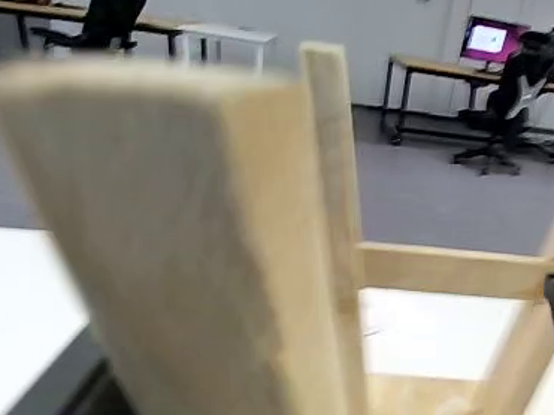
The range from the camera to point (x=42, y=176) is 4 centimeters.
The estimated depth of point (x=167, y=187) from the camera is 4 centimeters.
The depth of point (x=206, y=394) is 5 centimeters.
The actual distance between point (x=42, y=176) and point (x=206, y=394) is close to 3 centimeters.
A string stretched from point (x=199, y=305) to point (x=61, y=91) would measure 2 centimeters.
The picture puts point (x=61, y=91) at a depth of 4 centimeters.
